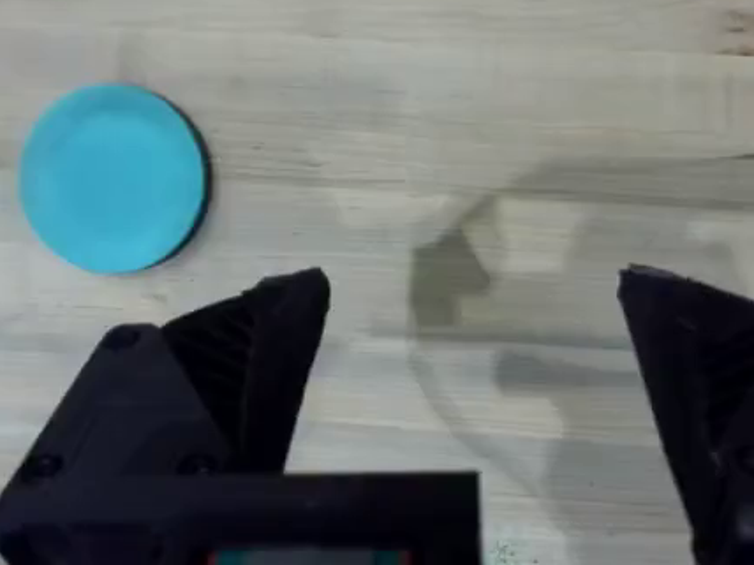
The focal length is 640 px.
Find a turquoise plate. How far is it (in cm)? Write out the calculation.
Pixel: (115, 175)
Opposite edges: (18, 178), (210, 178)
Apparent size = 210 - 18 = 192 px
Actual size ≈ 12.0 cm
Depth = focal length · actual size / apparent size = 640 · 12.0 / 192 = 40.0 cm
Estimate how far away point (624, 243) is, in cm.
38.4
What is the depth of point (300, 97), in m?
0.39
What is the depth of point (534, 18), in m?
0.38
